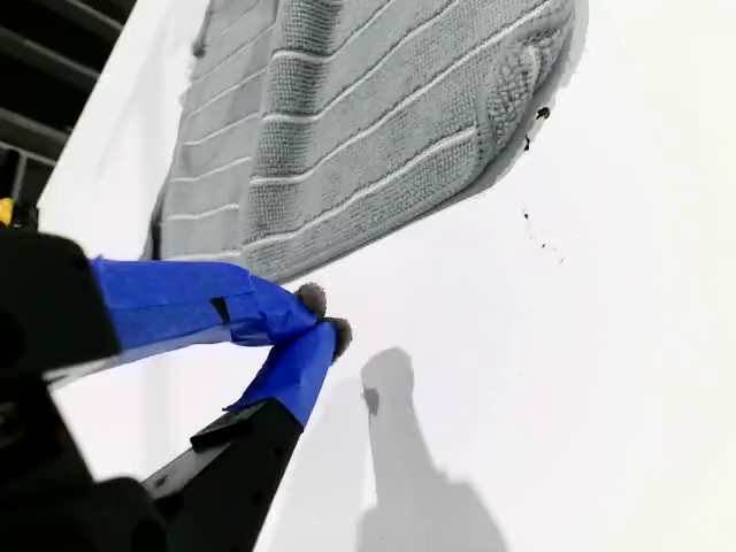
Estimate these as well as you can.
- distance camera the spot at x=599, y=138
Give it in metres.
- 0.118 metres
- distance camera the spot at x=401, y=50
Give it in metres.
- 0.175 metres
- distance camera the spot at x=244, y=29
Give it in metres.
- 0.286 metres
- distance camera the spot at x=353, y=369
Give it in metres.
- 0.159 metres
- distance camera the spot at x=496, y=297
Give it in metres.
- 0.128 metres
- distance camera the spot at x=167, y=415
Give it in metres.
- 0.244 metres
